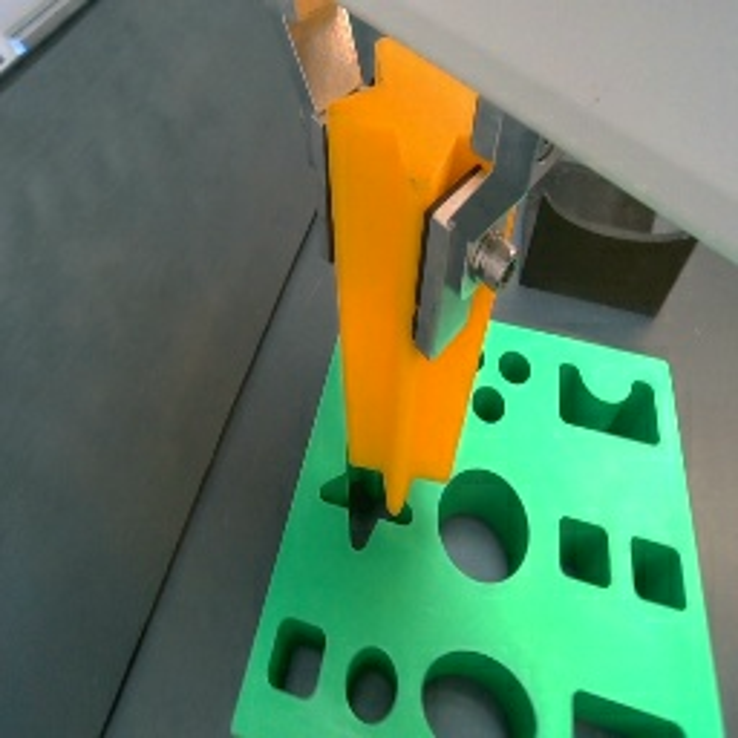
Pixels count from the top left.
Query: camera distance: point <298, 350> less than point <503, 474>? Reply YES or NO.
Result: NO.
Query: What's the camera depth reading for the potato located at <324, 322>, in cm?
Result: Not in frame.
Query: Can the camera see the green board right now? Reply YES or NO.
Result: YES.
